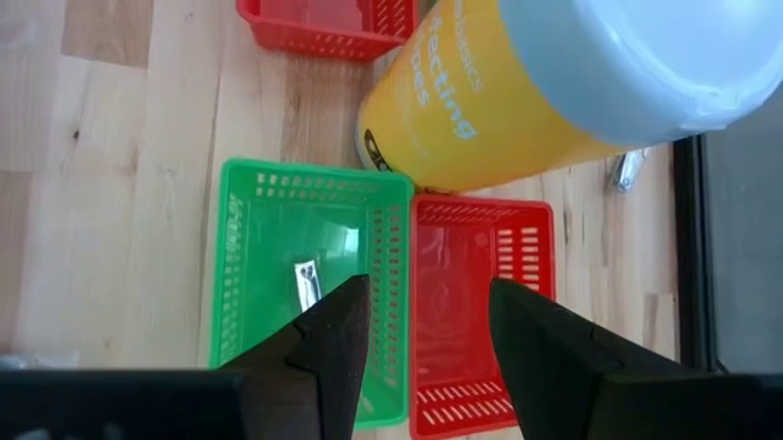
In which horizontal direction in the image must the red basket at (482, 237) be moved to line up with the gripper?
A: left
B: right
Answer: A
To put the green basket at (306, 213) where the red basket at (482, 237) is, should it go right or left in the photo?
A: right
B: left
Answer: A
If the gripper were moved 42 cm forward, would its fingertips pass beyond the red basket at (482, 237)?
A: No
B: Yes
Answer: B
